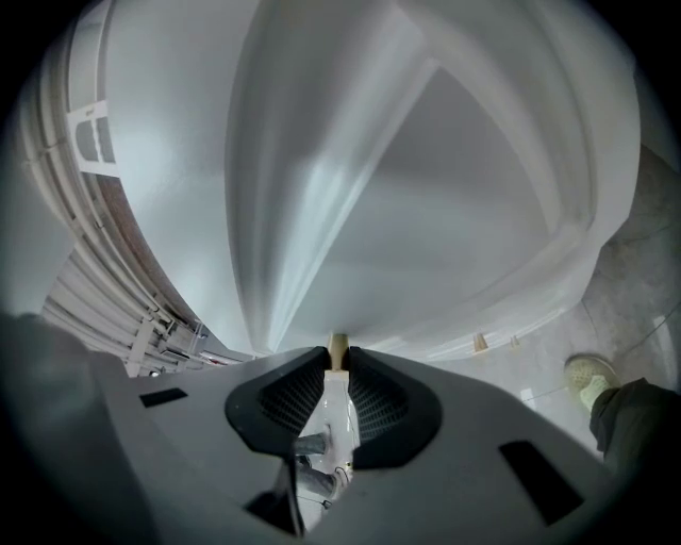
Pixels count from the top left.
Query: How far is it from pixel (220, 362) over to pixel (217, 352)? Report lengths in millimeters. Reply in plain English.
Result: The distance separating pixel (220, 362) and pixel (217, 352) is roughly 155 millimeters.
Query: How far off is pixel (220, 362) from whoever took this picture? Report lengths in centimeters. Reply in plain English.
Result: Pixel (220, 362) has a depth from the camera of 156.9 centimeters.
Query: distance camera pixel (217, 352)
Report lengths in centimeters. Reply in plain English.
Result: Measured from the camera, pixel (217, 352) is 153.9 centimeters away.
